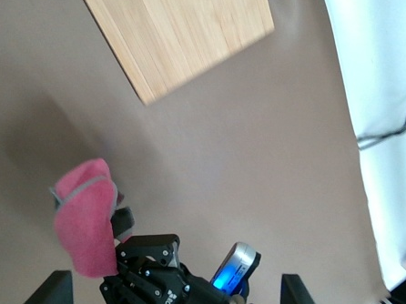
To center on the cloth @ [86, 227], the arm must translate left.
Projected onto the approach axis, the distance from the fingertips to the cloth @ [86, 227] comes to 19.8 cm.
